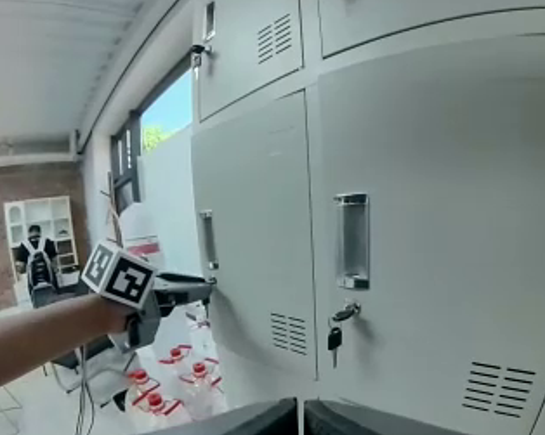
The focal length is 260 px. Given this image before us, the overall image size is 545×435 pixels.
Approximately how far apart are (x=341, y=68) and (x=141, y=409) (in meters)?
1.396

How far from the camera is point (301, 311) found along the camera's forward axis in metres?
0.366

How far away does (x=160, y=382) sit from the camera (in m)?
1.160

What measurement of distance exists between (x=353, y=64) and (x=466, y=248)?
0.242 metres

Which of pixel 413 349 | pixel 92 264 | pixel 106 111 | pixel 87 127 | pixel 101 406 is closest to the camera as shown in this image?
pixel 413 349

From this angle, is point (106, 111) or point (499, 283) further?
point (106, 111)

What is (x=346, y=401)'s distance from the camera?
0.989ft

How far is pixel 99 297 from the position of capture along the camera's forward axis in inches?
12.88

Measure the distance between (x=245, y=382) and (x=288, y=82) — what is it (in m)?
0.560

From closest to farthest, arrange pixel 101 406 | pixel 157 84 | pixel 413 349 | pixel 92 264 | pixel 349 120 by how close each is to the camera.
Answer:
1. pixel 413 349
2. pixel 349 120
3. pixel 92 264
4. pixel 101 406
5. pixel 157 84

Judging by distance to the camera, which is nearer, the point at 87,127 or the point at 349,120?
the point at 349,120

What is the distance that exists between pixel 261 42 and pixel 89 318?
0.485 m

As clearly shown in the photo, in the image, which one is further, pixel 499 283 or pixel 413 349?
pixel 413 349

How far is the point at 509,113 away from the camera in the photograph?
181mm

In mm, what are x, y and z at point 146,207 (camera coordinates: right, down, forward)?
(-791, -83, 1615)

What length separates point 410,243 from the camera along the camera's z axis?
0.813 feet

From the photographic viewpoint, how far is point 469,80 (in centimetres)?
20.5

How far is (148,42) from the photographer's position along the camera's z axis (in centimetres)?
195.1

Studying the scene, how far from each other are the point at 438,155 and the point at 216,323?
0.513 m

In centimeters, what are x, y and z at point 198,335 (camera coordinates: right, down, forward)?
(-56.3, 85.2, 178.9)

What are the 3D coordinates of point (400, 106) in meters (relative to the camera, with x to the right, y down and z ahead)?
(0.130, -0.121, 0.256)

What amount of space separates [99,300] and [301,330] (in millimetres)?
297

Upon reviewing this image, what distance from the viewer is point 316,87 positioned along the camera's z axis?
0.332 metres
